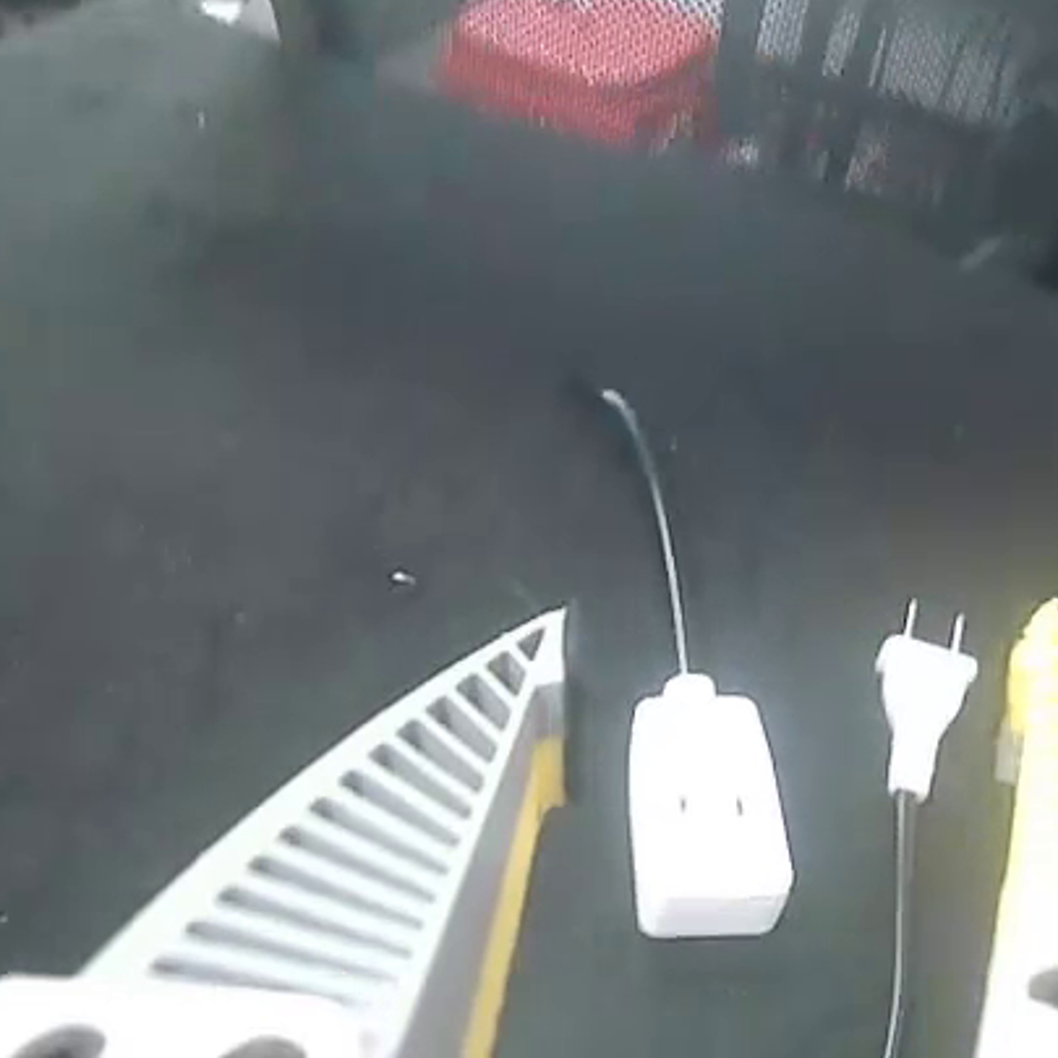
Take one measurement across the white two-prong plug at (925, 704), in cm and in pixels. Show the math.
Physical size ≈ 1.9 cm
Endpoints: (882, 687), (955, 716)
Size in pixels = √((955 - 882)² + (716 - 687)²) = 79 px
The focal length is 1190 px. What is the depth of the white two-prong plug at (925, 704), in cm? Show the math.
Depth = focal length × physical size / size in pixels = 1190 × 1.9 / 79 = 28.6 cm
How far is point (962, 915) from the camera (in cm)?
26.0
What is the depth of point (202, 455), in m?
0.337
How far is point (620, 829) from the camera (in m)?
0.266
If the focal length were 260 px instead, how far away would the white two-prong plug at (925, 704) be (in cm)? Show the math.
Depth = focal length × physical size / size in pixels = 260 × 1.9 / 79 = 6.3 cm
